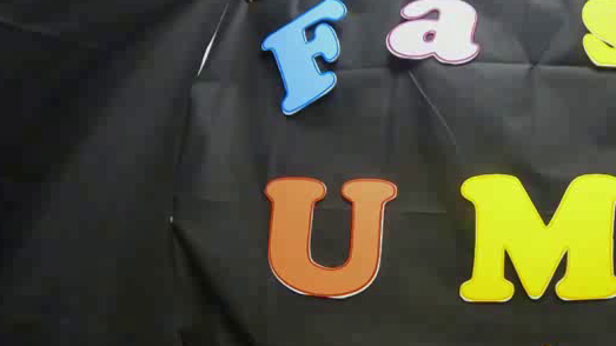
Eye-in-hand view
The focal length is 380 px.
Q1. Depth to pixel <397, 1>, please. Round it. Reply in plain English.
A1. Its depth is about 82 cm.

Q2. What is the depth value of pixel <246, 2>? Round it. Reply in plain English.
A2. Looks like 101 cm.

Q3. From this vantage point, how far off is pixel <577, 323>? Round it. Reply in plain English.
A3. Depth: 55 cm.

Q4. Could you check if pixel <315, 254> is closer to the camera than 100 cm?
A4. yes

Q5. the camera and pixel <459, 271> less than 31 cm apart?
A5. no

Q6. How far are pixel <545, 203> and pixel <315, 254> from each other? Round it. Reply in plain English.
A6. The distance is about 49 cm.

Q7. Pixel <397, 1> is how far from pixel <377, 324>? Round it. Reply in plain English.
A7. It's about 83 cm.

